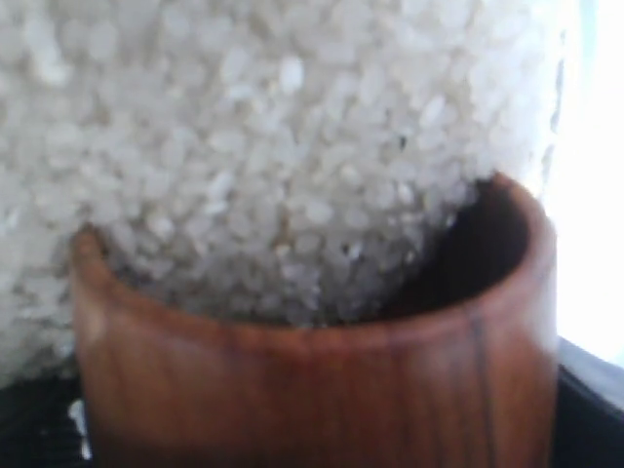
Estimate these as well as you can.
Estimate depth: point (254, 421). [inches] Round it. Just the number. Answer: 2
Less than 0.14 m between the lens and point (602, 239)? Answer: no
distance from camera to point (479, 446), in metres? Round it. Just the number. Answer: 0.06
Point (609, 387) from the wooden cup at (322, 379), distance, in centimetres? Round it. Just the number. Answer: 5
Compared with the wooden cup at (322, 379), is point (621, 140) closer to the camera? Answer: no
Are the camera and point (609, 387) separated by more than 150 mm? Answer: no
